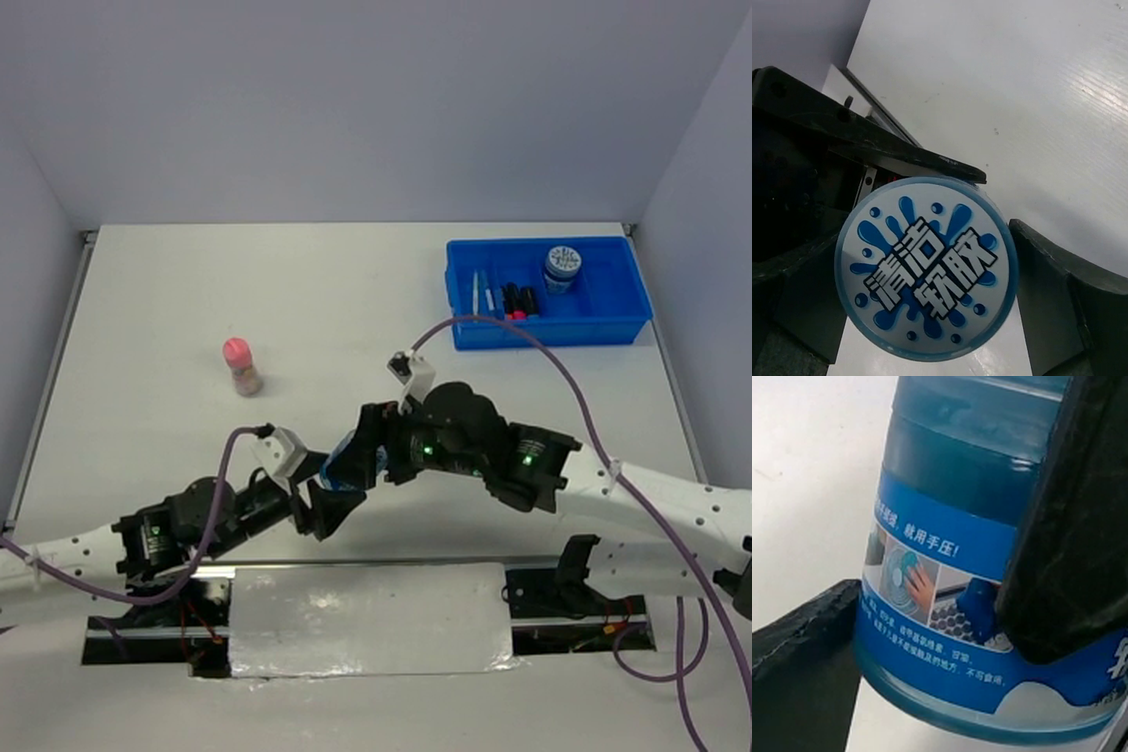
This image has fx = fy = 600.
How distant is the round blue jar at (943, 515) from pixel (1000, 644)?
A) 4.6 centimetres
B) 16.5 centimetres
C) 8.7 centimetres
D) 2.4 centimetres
D)

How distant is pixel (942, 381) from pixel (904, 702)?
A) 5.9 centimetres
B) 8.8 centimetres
A)

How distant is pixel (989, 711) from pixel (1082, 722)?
1.9 centimetres.

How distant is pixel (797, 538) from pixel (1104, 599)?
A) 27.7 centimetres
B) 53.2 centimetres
A)

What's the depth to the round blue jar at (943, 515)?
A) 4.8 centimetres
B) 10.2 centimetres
B)

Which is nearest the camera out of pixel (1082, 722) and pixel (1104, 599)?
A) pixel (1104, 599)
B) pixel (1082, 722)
A)

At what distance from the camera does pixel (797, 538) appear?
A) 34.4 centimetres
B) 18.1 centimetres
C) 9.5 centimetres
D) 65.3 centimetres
A)

